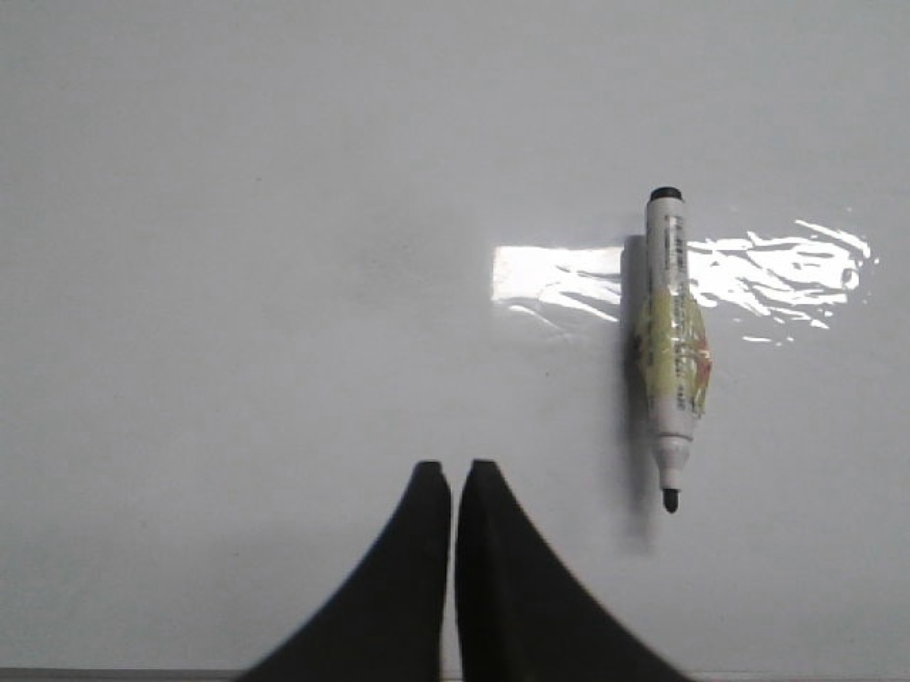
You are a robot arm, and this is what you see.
Identify whether the white marker is left or right of the gripper in the image. Reply in plain English.
Answer: The answer is right.
In the approach direction, what's the distance between the fingertips and the white marker? Reply in plain English.
Answer: 141 mm more.
